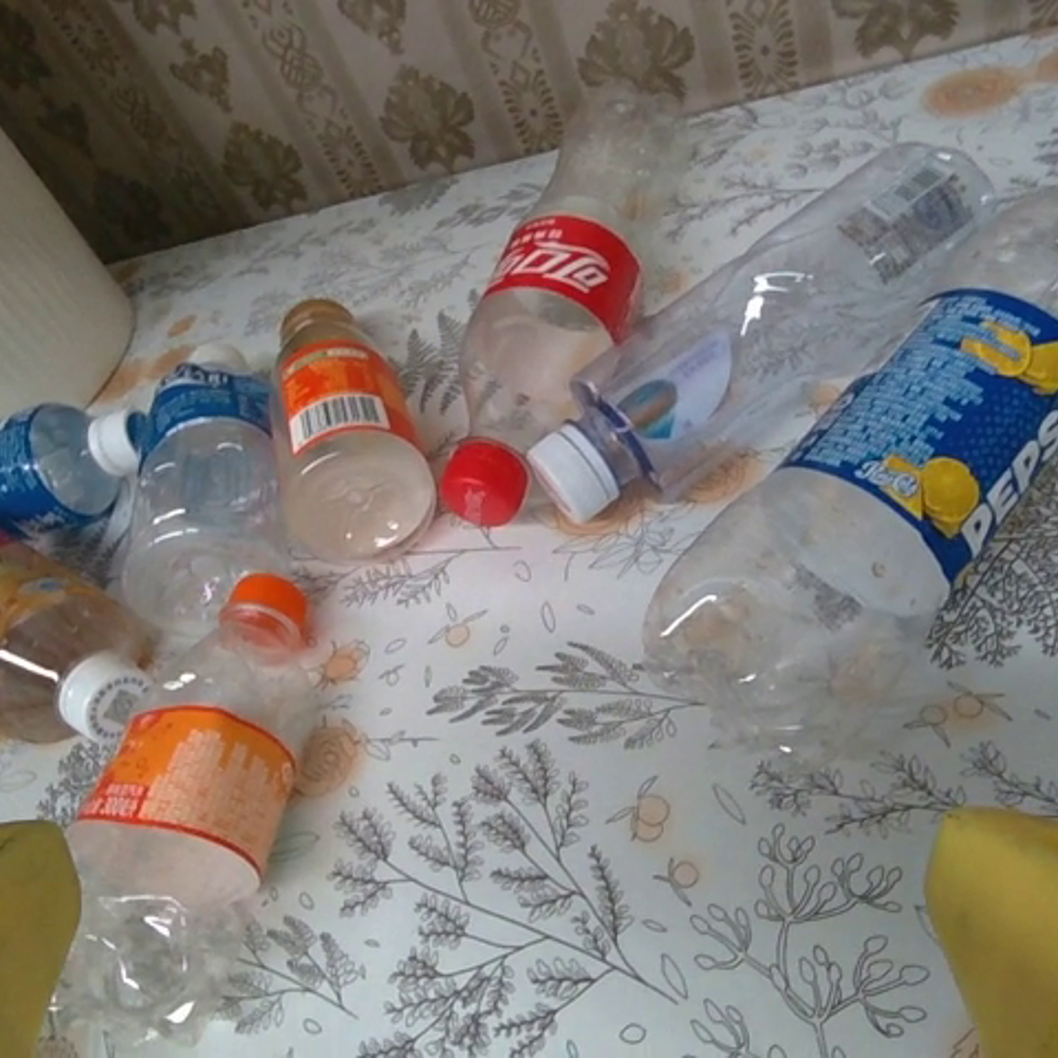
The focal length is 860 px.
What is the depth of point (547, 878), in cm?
24.7
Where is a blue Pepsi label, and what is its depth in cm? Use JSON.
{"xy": [953, 428], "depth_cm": 21.9}
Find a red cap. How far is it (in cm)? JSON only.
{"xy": [488, 474], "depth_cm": 30.1}
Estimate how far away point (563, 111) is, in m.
0.533
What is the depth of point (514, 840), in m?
0.258
